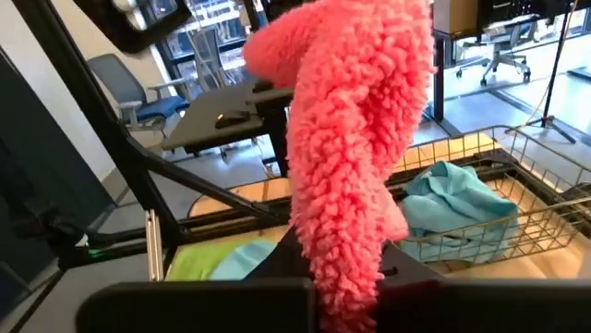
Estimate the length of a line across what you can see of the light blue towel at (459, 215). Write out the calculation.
True span ~ 15.3 cm
Edge pixels: (459, 259), (460, 167)
Span in the image = sqrt((460 - 459)**2 + (259 - 167)**2) = 92 px
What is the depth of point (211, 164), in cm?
297.4
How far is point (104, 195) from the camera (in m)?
2.553
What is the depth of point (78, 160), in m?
2.344
